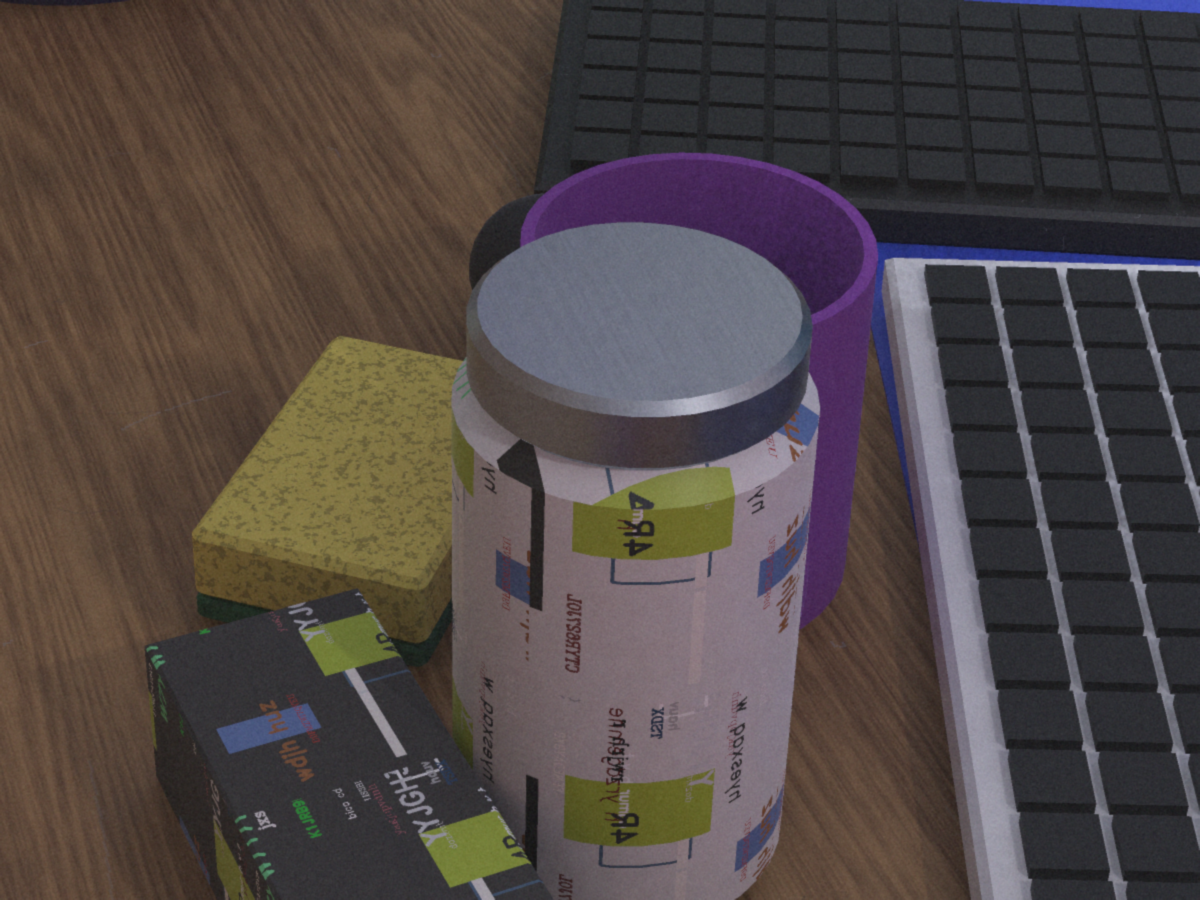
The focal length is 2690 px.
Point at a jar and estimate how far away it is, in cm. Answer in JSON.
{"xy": [632, 555], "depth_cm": 47.9}
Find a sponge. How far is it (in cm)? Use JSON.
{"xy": [344, 499], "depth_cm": 61.5}
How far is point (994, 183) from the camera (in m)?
0.753
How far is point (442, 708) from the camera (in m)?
0.596
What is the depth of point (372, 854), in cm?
50.5
